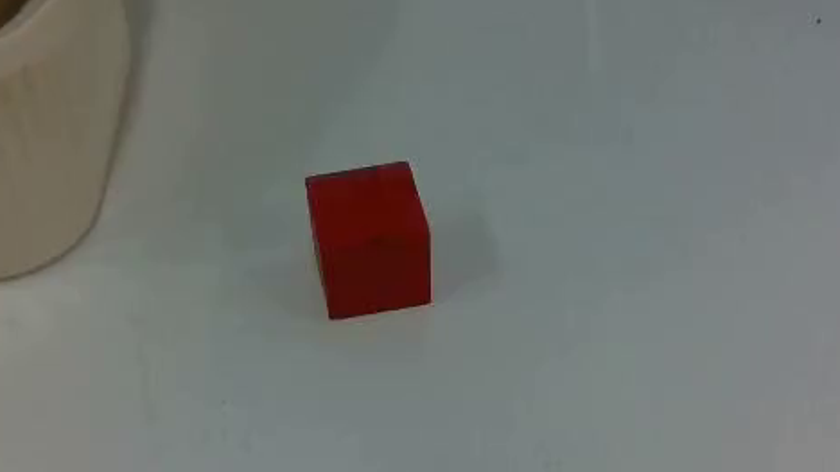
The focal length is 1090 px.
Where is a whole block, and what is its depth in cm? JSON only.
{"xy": [368, 239], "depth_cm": 47.1}
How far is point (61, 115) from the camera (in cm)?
49.5
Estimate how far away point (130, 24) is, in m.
0.674
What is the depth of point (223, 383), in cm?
48.5
